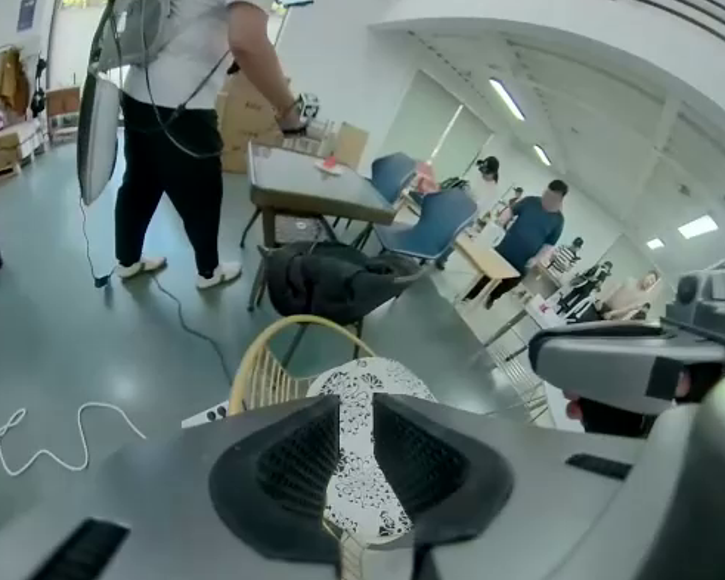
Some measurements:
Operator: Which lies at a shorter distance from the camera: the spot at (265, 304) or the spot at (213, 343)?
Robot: The spot at (213, 343).
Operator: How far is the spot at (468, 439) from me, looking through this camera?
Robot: 6.3 cm.
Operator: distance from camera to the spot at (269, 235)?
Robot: 82.4 cm.
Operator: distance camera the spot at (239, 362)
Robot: 82.2 cm.
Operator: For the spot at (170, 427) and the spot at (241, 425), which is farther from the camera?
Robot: The spot at (170, 427).
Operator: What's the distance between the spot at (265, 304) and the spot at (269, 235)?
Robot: 39.2 cm.
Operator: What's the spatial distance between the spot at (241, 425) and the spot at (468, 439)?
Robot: 7.8 cm.
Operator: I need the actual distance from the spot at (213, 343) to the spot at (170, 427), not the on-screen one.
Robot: 36.9 cm.
